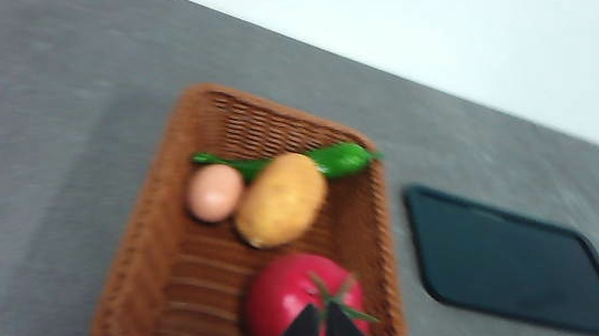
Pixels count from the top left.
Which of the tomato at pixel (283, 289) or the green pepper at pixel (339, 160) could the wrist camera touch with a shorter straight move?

the tomato

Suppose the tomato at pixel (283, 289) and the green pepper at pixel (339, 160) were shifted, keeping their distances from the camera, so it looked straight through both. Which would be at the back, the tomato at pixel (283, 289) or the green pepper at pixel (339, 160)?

the green pepper

